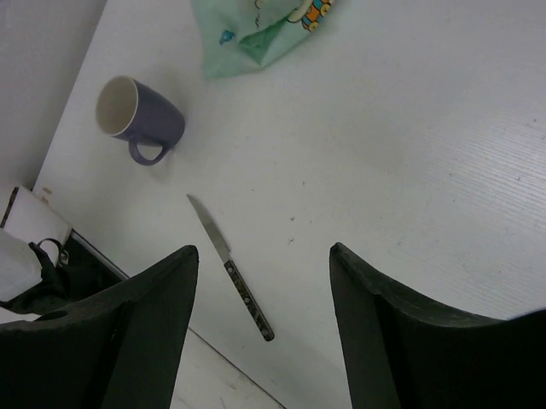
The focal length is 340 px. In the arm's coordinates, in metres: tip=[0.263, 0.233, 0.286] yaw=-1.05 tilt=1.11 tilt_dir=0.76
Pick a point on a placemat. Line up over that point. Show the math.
Placemat: pixel (257, 35)
Where the gripper would land: (371, 261)
Offset right in the image ≈ -0.127 m
Offset up in the image ≈ 0.303 m
Image right, in the arm's axes = (cos(yaw), sin(yaw)) = (cos(-1.05), sin(-1.05)) = (0.498, -0.867)
Image up, in the arm's axes = (-sin(yaw), cos(yaw)) = (0.867, 0.498)
Move = offset right * image right + offset up * image up = -0.127 * (0.498, -0.867) + 0.303 * (0.867, 0.498) = (0.199, 0.261) m
New position = tip + move = (0.263, 0.233) + (0.199, 0.261) = (0.462, 0.494) m
Distance to move = sqrt(0.199^2 + 0.261^2) = 0.328 m
Lined up before the move (within 0.02 m)? 0.328 >= 0.02, so no
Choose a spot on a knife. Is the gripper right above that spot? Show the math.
Knife: pixel (231, 268)
Where the gripper would land: (371, 261)
Offset right in the image ≈ -0.182 m
Offset up in the image ≈ -0.008 m
Image right, in the arm's axes = (cos(yaw), sin(yaw)) = (cos(-1.05), sin(-1.05)) = (0.498, -0.867)
Image up, in the arm's axes = (-sin(yaw), cos(yaw)) = (0.867, 0.498)
Move = offset right * image right + offset up * image up = -0.182 * (0.498, -0.867) + (-0.008) * (0.867, 0.498) = (-0.098, 0.154) m
New position = tip + move = (0.263, 0.233) + (-0.098, 0.154) = (0.165, 0.387) m
Distance to move = sqrt((-0.098)^2 + 0.154^2) = 0.183 m
Lined up (within 0.02 m)? 0.183 >= 0.02, so no
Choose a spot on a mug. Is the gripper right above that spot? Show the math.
Mug: pixel (137, 115)
Where the gripper would land: (371, 261)
Offset right in the image ≈ -0.256 m
Offset up in the image ≈ 0.183 m
Image right, in the arm's axes = (cos(yaw), sin(yaw)) = (cos(-1.05), sin(-1.05)) = (0.498, -0.867)
Image up, in the arm's axes = (-sin(yaw), cos(yaw)) = (0.867, 0.498)
Move = offset right * image right + offset up * image up = -0.256 * (0.498, -0.867) + 0.183 * (0.867, 0.498) = (0.031, 0.313) m
New position = tip + move = (0.263, 0.233) + (0.031, 0.313) = (0.294, 0.546) m
Distance to move = sqrt(0.031^2 + 0.313^2) = 0.315 m
Lined up (within 0.02 m)? 0.315 >= 0.02, so no
